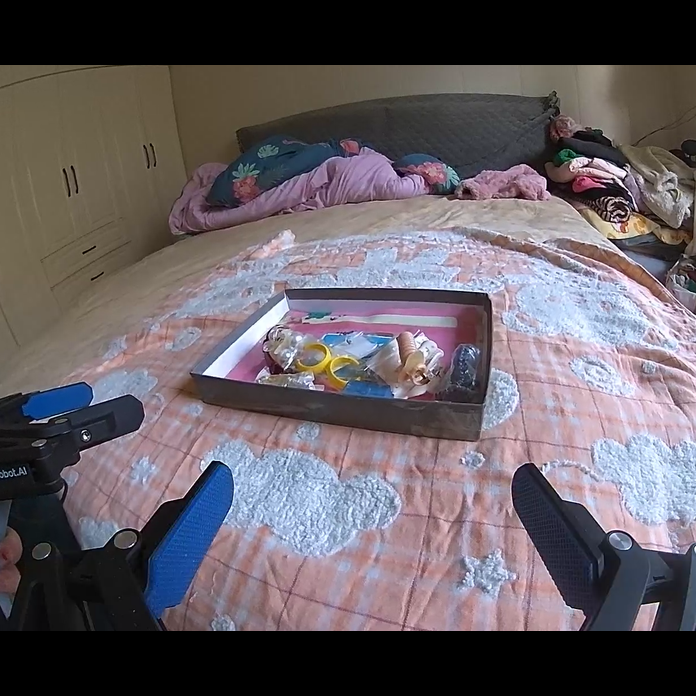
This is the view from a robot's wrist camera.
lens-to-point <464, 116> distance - 165 cm.
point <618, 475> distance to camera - 20 cm.
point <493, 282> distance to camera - 54 cm.
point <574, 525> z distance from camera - 6 cm.
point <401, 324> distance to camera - 45 cm.
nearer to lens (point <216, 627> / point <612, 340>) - Point <216, 627>.
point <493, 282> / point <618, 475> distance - 40 cm.
